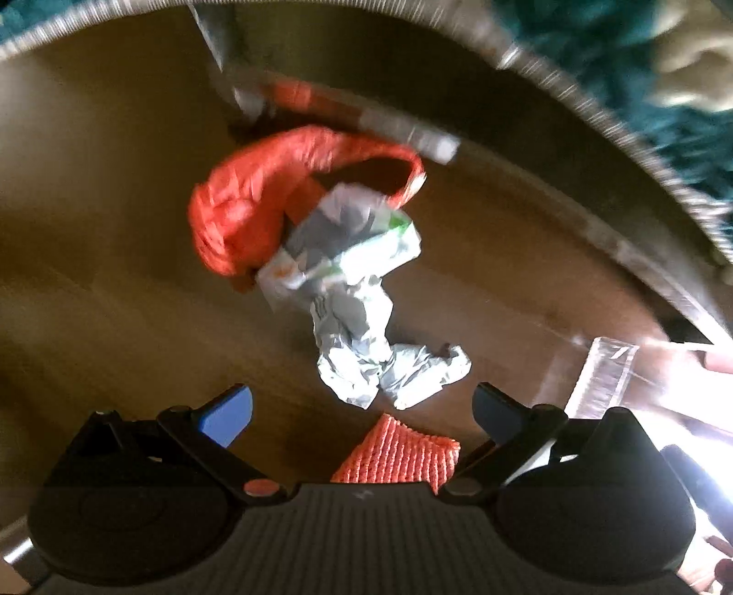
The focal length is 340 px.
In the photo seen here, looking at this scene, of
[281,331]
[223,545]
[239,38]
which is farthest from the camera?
[281,331]

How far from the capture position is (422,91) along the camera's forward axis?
0.558 ft

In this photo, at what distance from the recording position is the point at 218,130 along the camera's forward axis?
0.897ft

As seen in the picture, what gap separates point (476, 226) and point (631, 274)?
0.205 m

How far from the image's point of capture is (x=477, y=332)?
0.965 feet

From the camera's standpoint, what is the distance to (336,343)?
219 mm

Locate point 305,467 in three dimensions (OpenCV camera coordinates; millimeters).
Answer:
(-52, 151, 290)

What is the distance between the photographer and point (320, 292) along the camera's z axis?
22.8 centimetres

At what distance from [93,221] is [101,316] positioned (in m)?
0.102

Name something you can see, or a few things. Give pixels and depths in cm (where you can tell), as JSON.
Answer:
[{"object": "crumpled silver-white wrapper", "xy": [362, 311], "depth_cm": 21.9}, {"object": "crumpled red wrapper", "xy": [247, 206], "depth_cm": 23.5}, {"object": "clear tray", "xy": [600, 380]}]

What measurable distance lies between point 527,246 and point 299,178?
213mm

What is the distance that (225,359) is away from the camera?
0.284 metres

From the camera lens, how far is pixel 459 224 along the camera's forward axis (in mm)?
289

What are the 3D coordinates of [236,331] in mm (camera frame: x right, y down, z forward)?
(-108, 23, 283)

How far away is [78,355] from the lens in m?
0.276

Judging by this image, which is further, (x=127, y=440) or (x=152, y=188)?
(x=152, y=188)

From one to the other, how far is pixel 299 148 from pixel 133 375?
26.4 centimetres

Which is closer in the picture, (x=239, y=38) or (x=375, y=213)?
(x=239, y=38)
